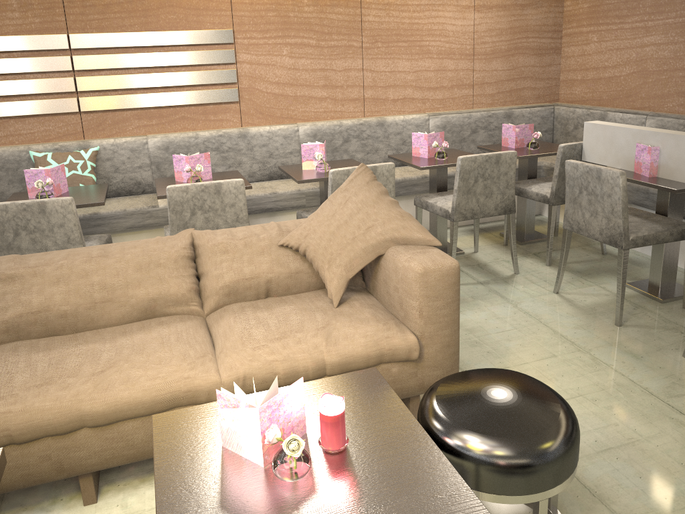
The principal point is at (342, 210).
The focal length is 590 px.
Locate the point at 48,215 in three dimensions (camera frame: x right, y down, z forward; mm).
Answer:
(-1333, 21, 2681)

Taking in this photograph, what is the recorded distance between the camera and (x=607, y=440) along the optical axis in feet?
6.77

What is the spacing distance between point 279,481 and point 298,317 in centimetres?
87

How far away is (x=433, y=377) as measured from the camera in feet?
6.99

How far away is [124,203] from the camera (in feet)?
12.5

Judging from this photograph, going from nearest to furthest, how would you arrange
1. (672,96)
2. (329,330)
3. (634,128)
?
(329,330) → (634,128) → (672,96)

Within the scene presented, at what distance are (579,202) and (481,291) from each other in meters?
0.74

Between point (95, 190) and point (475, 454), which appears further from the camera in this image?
point (95, 190)

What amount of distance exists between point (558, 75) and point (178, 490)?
4.75m

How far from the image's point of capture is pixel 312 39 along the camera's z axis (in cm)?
437

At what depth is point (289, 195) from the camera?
399cm

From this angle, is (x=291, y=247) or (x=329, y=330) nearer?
(x=329, y=330)

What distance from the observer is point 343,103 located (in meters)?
4.56

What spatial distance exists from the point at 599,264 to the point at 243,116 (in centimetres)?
262

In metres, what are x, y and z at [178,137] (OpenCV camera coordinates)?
(-1.12, -0.50, 4.06)

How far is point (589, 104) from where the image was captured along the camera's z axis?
483 centimetres

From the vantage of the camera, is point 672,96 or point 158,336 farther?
point 672,96

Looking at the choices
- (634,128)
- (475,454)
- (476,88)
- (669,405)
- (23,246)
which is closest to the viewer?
(475,454)

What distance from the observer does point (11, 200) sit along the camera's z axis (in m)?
3.16

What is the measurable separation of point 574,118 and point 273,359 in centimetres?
373

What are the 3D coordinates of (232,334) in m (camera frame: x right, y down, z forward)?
(-0.39, 0.44, 2.08)

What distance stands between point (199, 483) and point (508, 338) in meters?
1.84

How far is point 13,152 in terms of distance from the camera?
3.75 m
